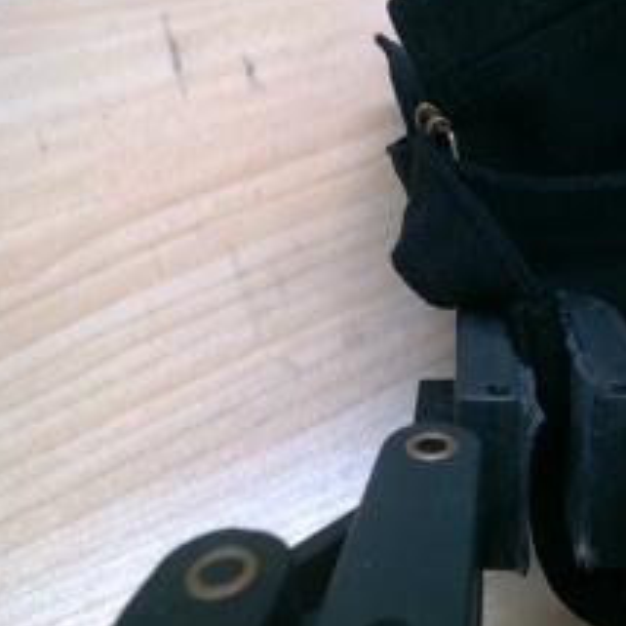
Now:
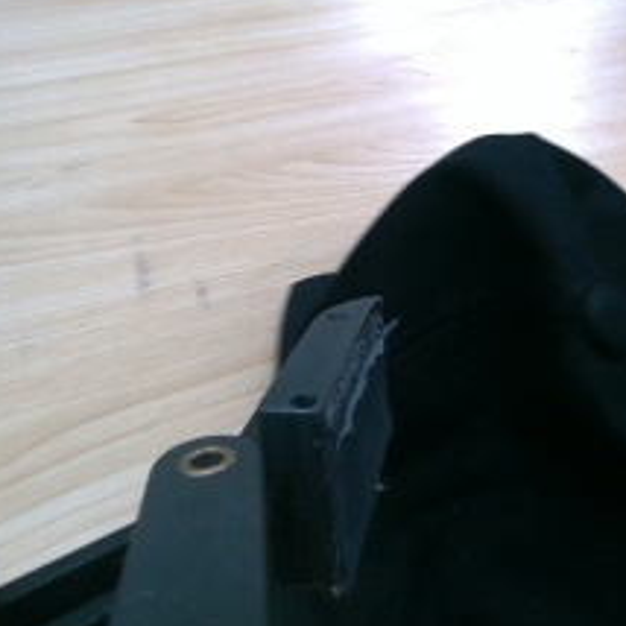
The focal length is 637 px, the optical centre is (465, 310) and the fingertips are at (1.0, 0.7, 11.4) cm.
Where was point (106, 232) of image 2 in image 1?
[128, 12]
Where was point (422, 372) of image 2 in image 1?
[568, 84]
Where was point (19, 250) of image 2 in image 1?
[26, 38]
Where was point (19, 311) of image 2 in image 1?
[33, 106]
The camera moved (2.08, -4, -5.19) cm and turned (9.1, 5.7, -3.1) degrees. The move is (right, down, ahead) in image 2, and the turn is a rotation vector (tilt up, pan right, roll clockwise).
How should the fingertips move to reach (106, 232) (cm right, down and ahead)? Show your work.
In image 1: (128, 12)
Lens distortion: small
Without the rotation = (128, 12) rotated by (-9.1, -5.7, 3.1) degrees = (81, 96)
Shift in y = 96 − 232 = -136 px
Pixels from centre = 96 − 310 = -214 px
Depth = (focal length × move down − pixels from centre × move ahead) ÷ shift = (637 × (-4) − (-214) × (-5.19)) ÷ (-136) = (-2548 − 1110.66) ÷ (-136) = -3658.66 ÷ (-136) = 26.9 cm
Right of the camera = (x − centre x) × depth ÷ focal length = (106 − 465) × 26.9 ÷ 637 = -15.2 cm
Down from the camera = (y − centre y) × depth ÷ focal length = (232 − 310) × 26.9 ÷ 637 = -3.3 cm
From the fingertips = (right, down, depth) − fingertips = (-15.2, -3.3, 26.9) − (1.0, 0.7, 11.4) = (-16.2, -4.0, 15.5) cm
Would closing now pinch that exact spot? no
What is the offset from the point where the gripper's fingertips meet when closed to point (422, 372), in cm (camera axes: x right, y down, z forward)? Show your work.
In image 1: (568, 84)
Lens distortion: small
Without the rotation = (568, 84) rotated by (-9.1, -5.7, 3.1) degrees = (510, 198)
Shift in y = 198 − 372 = -174 px
Pixels from centre = 198 − 310 = -112 px
Depth = (focal length × move down − pixels from centre × move ahead) ÷ shift = (637 × (-4) − (-112) × (-5.19)) ÷ (-174) = (-2548 − 581.28) ÷ (-174) = -3129.28 ÷ (-174) = 18.0 cm
Right of the camera = (x − centre x) × depth ÷ focal length = (422 − 465) × 18.0 ÷ 637 = -1.2 cm
Down from the camera = (y − centre y) × depth ÷ focal length = (372 − 310) × 18.0 ÷ 637 = 1.8 cm
From the fingertips = (right, down, depth) − fingertips = (-1.2, 1.8, 18.0) − (1.0, 0.7, 11.4) = (-2.2, 1.1, 6.6) cm
Would closing now pinch that exact spot? no
